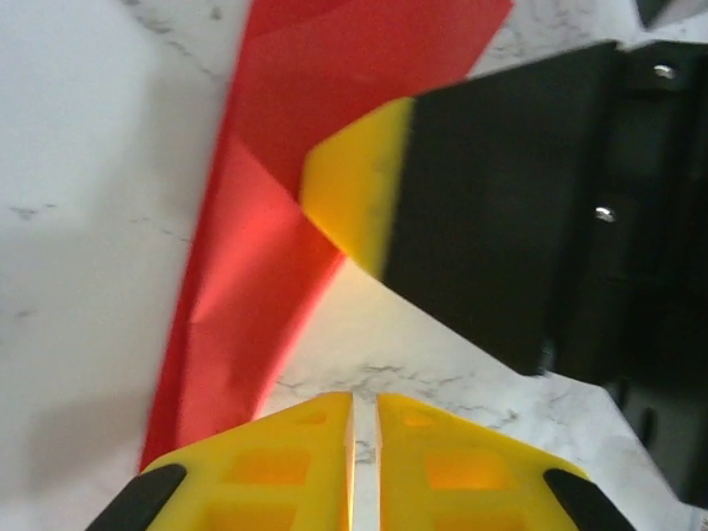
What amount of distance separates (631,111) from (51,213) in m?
0.107

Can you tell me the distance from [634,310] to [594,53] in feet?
0.141

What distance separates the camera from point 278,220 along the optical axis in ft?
0.391

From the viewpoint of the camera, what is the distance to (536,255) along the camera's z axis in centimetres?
8.0

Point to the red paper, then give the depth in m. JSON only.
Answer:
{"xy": [338, 62], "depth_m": 0.129}

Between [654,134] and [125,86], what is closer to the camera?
[654,134]

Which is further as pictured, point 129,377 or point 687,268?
point 129,377

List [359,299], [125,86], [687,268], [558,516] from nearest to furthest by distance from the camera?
[558,516] < [687,268] < [125,86] < [359,299]

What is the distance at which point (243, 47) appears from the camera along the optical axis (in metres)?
0.114

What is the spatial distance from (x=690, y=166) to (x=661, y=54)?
0.74 inches

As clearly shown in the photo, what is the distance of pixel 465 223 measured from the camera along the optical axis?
85mm

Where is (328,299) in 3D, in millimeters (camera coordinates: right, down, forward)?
(-7, 9, 128)

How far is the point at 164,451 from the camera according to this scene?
10.4 centimetres

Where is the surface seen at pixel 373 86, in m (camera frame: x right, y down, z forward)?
(0.005, -0.050, 0.136)

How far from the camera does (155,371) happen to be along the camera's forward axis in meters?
0.104

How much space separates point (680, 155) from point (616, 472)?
7.51 inches

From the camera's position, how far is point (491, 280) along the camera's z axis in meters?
0.083

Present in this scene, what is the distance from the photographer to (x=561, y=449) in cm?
19.0
